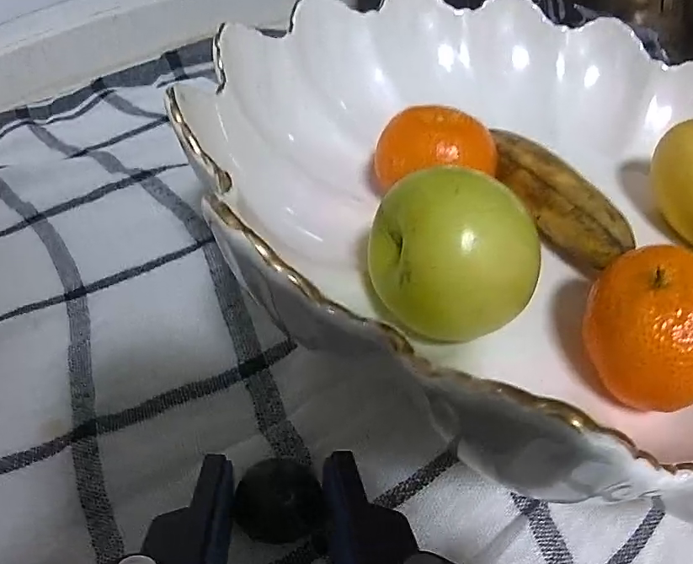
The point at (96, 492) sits 118 millimeters from the camera.
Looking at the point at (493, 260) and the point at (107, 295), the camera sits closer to the point at (493, 260).
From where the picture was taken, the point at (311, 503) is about 114 millimeters away.
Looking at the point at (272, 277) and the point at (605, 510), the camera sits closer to the point at (272, 277).
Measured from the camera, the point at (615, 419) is 134 millimeters away.
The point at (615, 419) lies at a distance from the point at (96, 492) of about 148 millimeters.
